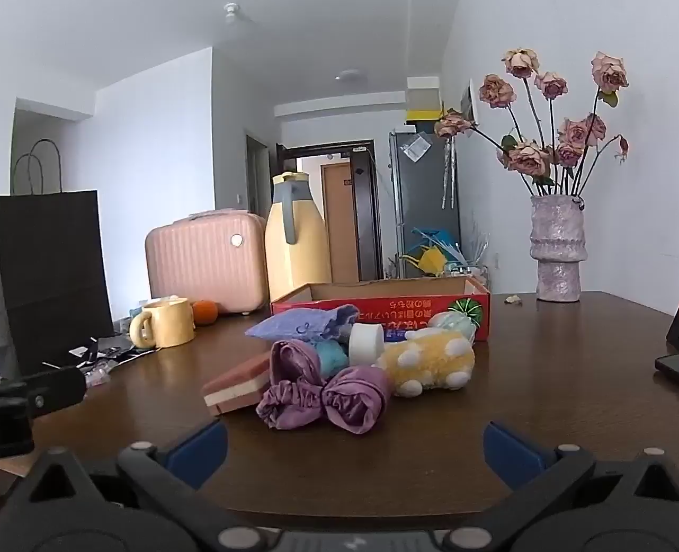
**Question:** Along the viewing direction, how far away is the surface at (x=209, y=14)?
**Answer:** about 238 centimetres

**Question:** I'm wondering how far the surface at (x=461, y=466) is from the surface at (x=358, y=131).
**Answer:** about 511 centimetres

**Question:** Depth reading at the surface at (x=514, y=505)?
**Answer:** about 6 centimetres

**Question:** Okay, how far behind the surface at (x=606, y=37) does the surface at (x=247, y=101) sit?
**Answer:** about 312 centimetres

**Question:** Check whether the surface at (x=188, y=191) lies at a greater depth than the surface at (x=461, y=466). (yes/no)
**Answer:** yes

